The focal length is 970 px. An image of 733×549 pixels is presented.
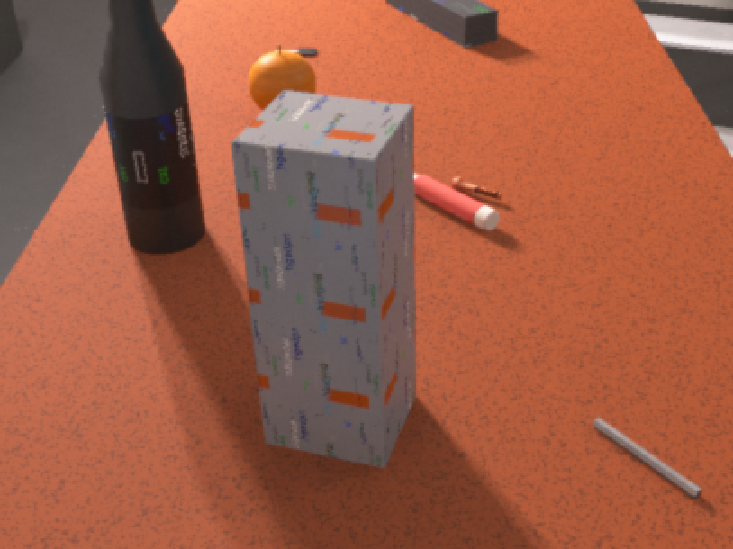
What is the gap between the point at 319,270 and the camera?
0.498 meters

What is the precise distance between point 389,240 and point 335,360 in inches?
3.01

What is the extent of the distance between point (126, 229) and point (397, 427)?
0.303 meters

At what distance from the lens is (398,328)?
0.544 meters

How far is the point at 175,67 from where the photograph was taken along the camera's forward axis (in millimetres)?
693

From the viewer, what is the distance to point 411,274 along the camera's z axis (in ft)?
1.811

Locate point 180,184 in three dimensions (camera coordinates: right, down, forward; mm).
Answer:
(-138, -68, 731)

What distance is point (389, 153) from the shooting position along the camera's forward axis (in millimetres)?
473

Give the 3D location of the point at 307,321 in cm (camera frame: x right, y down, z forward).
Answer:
(-3.1, 2.4, 52.0)

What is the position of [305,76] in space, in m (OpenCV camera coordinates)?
(-0.059, -0.190, 0.925)

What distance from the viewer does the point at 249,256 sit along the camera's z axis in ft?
1.666

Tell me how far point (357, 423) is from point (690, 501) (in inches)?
7.37

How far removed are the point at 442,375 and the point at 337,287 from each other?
0.154 m

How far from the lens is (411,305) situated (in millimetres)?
563

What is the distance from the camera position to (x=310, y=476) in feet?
1.840

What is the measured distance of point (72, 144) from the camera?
2.784 m
